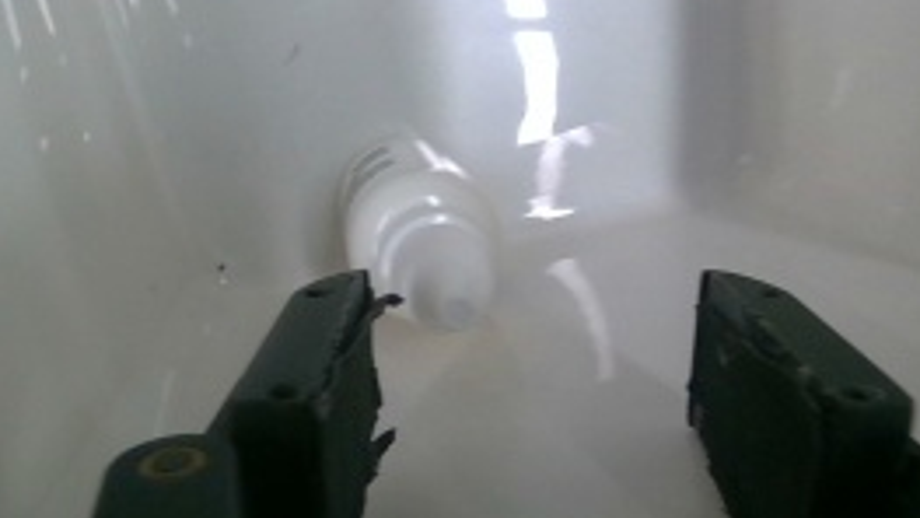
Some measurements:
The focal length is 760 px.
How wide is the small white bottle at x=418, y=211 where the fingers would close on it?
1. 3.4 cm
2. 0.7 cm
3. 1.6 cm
1.
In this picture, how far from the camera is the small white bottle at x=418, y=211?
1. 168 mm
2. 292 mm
1.
